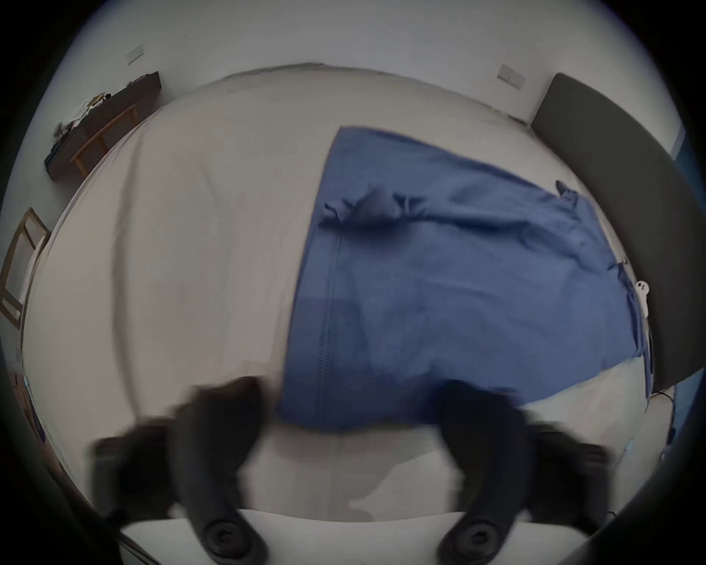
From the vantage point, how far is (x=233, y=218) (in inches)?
6.28

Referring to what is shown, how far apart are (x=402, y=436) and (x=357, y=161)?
0.26 meters

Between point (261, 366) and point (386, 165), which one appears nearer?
point (261, 366)

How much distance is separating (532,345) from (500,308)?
0.181 ft

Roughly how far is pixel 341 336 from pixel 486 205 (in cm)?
22.3

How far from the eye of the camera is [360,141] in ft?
0.79

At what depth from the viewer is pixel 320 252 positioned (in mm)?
153

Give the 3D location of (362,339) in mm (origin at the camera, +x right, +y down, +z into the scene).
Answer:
(7, 39, 145)

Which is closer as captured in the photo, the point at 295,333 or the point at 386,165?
the point at 295,333

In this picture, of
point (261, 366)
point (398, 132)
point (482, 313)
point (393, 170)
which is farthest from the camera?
point (398, 132)

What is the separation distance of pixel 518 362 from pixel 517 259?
0.387 ft

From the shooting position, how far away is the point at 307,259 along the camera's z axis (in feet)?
0.49

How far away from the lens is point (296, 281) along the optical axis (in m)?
0.14

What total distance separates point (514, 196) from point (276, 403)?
14.29 inches

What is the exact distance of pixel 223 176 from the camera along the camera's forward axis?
0.19m

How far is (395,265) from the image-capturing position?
0.17 meters

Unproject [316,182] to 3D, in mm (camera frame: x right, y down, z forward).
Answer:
(-37, -100, 190)

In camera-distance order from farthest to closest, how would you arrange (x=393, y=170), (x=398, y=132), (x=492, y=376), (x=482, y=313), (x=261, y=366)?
1. (x=398, y=132)
2. (x=393, y=170)
3. (x=482, y=313)
4. (x=492, y=376)
5. (x=261, y=366)

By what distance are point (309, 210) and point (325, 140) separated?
0.14 meters

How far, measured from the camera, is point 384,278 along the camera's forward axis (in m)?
0.17

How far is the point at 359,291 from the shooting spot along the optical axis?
0.523 feet

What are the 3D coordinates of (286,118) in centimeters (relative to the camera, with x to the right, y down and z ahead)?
(-11.3, -28.2, 27.3)
